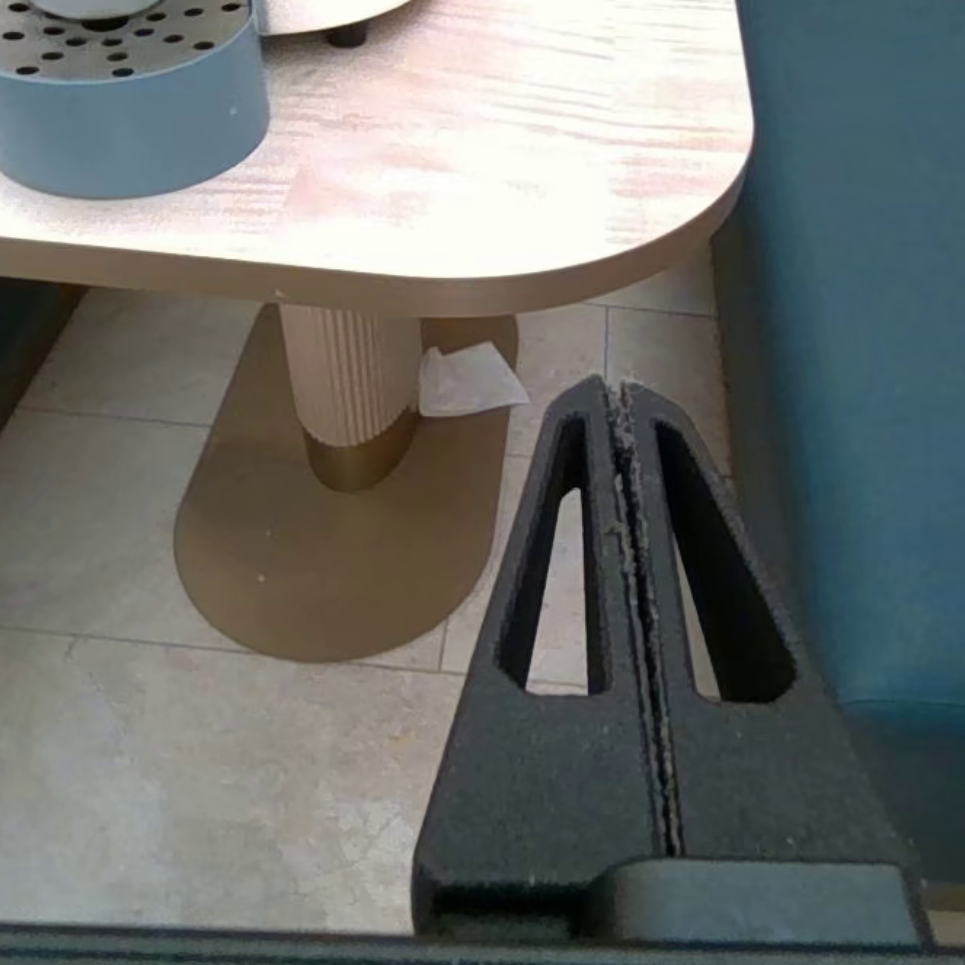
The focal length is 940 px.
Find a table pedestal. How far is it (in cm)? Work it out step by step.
Pixel: (325, 572)
Endpoints: (197, 466), (496, 499)
Size in pixels = sqrt((496 - 197)^2 + (499 - 466)^2) = 301 px
True size ≈ 37.8 cm
Depth = focal length * true size / size in pixels = 940 * 37.8 / 301 = 118.0 cm
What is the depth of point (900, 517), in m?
0.663
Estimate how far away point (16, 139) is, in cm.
36.2
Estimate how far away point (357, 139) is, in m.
0.415
